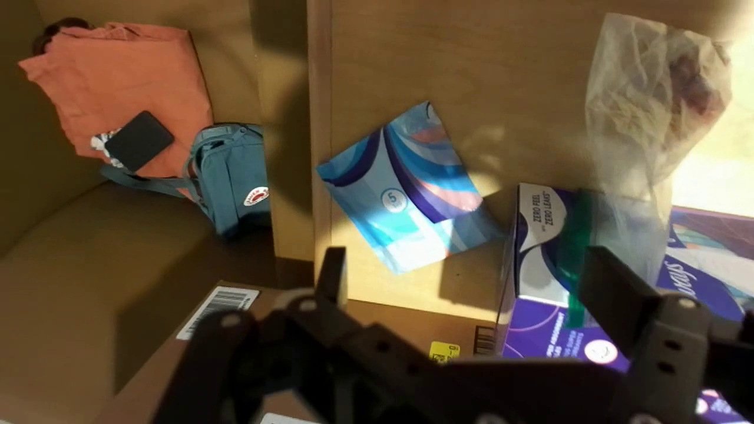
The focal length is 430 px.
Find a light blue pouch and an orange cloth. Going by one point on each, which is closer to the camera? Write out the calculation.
Light blue pouch: at (396, 180), depth ~ 35.2 cm
Orange cloth: at (113, 71), depth ~ 66.2 cm
Compare the depths: 35.2 < 66.2
Closer to the camera: light blue pouch
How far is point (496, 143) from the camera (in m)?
0.323
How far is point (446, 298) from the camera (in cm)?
41.5
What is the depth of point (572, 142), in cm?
30.7
